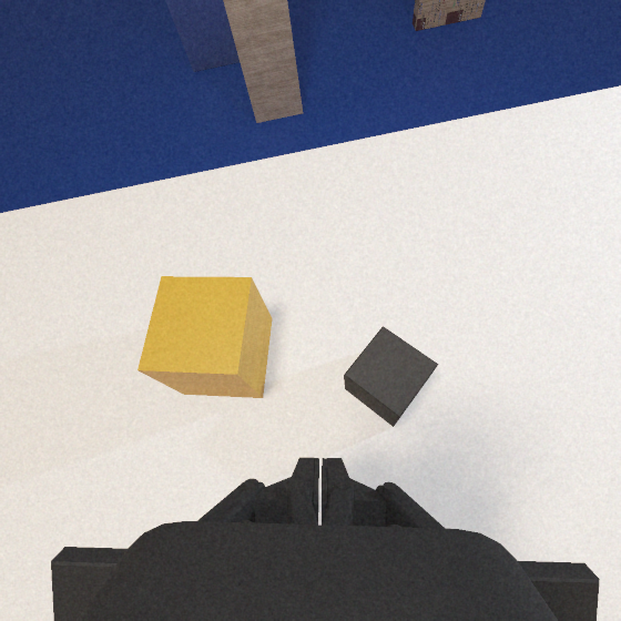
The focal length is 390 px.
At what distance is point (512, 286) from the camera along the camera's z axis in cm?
27.5

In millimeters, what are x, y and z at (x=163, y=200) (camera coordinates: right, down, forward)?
(-130, -97, 342)

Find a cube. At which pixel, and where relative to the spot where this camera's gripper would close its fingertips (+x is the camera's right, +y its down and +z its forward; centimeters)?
[388, 375], offset (4.1, -2.6, 7.0)

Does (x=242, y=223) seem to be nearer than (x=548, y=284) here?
No

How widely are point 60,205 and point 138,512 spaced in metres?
0.28

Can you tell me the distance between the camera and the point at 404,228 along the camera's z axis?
11.97 inches

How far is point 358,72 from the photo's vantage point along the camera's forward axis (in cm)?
163.0

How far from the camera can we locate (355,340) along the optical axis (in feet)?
0.89

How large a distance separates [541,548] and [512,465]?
0.04 metres

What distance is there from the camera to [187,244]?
0.32 meters

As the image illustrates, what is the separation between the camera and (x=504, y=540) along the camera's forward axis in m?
0.21

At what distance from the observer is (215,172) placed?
34.9 cm

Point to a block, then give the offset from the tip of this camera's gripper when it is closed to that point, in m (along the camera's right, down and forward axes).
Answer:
(209,336), offset (-0.060, -0.049, 0.065)

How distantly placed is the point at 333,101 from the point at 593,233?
1518 mm

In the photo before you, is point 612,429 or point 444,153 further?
point 444,153

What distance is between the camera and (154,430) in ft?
0.85

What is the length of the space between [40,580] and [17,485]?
61 millimetres

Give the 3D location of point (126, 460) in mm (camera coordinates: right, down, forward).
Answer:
(-120, 98, 254)

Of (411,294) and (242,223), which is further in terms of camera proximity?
(242,223)
